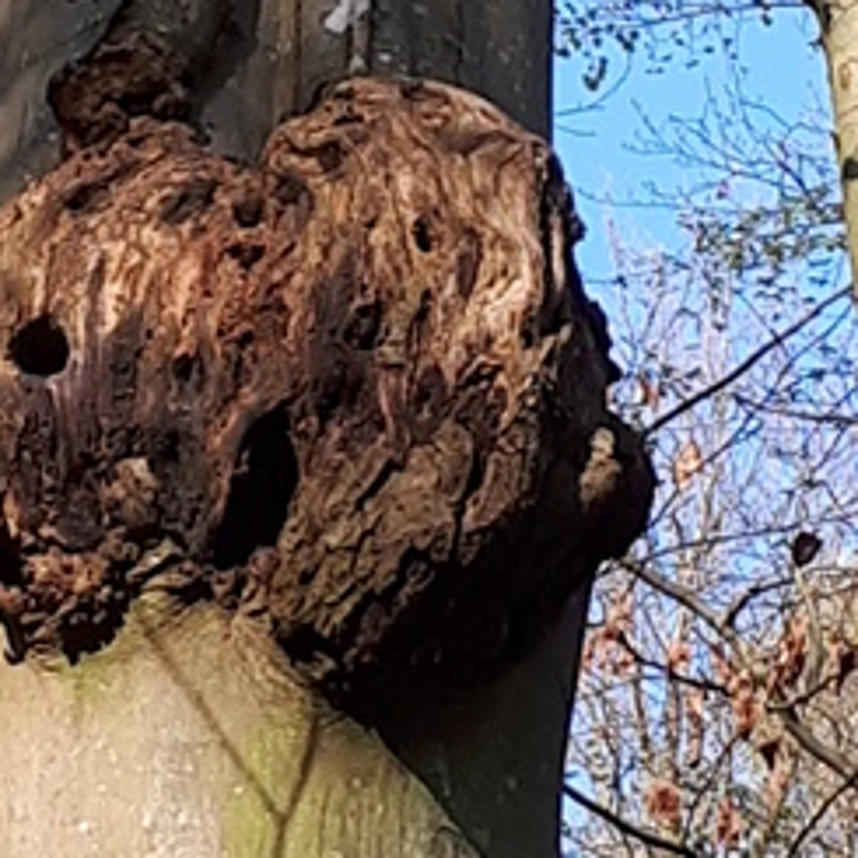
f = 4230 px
[request] Tell me the distance from the viewpoint to the dark cavity hole in burl located at 257,492. Measure in meters. Round it. Use a full sentence.
[reply] The camera's distance to the dark cavity hole in burl located at 257,492 comes out to 3.6 m.
[request] What's the distance to the knot on tree trunk from the camera position? Measure in meters. Round it. Use a full sentence.
[reply] From the lens, the knot on tree trunk is about 3.5 m away.
[request] Work out how far the surface at 299,691 is from the camera's viewpoint. Measure in meters. Round it. Use a full sentence.
[reply] The surface at 299,691 appears at a camera distance of 3.5 m.
[request] Less than 3 m from the camera: is that where the surface at 89,309 is?
[reply] no
[request] I want to know how far the surface at 89,309 is from the dark cavity hole in burl located at 257,492. Measure in meters. Round it. Use a full sentence.
[reply] Measured point to point, the surface at 89,309 and the dark cavity hole in burl located at 257,492 are 0.2 m apart.
[request] camera to the surface at 134,845 distance pls
Measure in meters. Round it. Use a full sentence.
[reply] The camera is separated from the surface at 134,845 by 3.4 m.
[request] Could you estimate how far the surface at 404,677 is from the camera? Measure in meters. Round it. Use a full sentence.
[reply] As far as I can tell, the surface at 404,677 is 3.6 m from the camera.
